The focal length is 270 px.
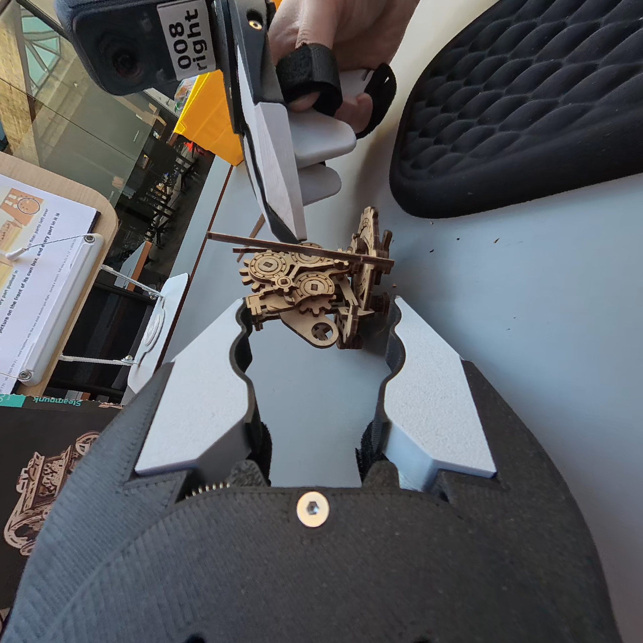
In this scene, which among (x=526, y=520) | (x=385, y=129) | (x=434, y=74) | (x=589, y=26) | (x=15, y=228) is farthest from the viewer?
(x=15, y=228)

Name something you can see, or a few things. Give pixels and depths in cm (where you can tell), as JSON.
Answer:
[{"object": "kit box", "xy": [34, 487], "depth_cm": 28.2}, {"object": "grey table", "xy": [521, 348], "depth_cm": 10.7}, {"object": "sign stand", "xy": [52, 278], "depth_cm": 35.9}, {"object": "black mesh cushion", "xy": [521, 104]}, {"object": "wooden gear model", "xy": [306, 288], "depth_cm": 12.6}]

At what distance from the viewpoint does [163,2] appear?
0.152m

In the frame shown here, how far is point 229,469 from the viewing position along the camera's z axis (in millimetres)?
69

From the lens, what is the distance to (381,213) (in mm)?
189

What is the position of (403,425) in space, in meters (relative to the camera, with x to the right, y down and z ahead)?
(0.021, 0.027, 0.069)

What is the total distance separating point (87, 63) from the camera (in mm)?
155

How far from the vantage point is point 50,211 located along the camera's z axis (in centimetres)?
36.7

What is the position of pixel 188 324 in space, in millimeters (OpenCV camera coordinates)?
(-197, 5, 400)

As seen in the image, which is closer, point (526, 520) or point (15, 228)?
point (526, 520)

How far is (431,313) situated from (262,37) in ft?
0.513

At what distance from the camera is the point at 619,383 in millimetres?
86

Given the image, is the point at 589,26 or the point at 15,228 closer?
the point at 589,26

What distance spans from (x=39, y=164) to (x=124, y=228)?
1115 millimetres

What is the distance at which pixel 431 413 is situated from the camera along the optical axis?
0.073m

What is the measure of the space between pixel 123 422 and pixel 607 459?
0.142 m

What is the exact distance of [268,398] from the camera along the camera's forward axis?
21.0cm

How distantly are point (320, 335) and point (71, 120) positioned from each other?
17.400 feet
